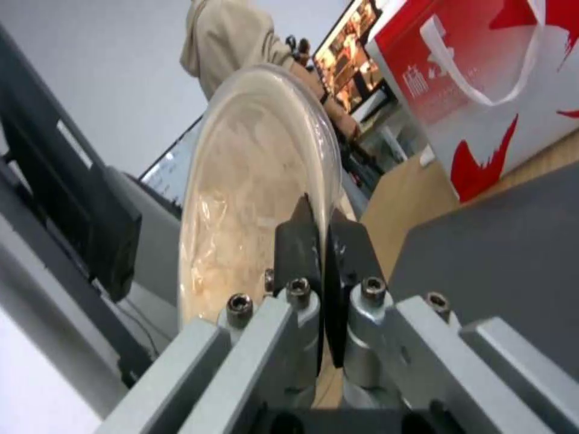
**depth from camera for the point at <407, 258>
(in centimetres) Digits only.**
57.5

**depth from camera for the point at <552, 89>
(in centimetres) Digits only.**
40.0

**depth from camera for the point at <121, 151>
(in centimetres) Digits only.**
263.6

**depth from camera for the point at <140, 146>
(in centimetres) Digits only.**
271.0

**depth from camera for the point at <91, 220>
(in centimetres) Digits only.**
57.7

**depth from camera for the point at <197, 102>
(in centimetres) Digits only.**
300.9

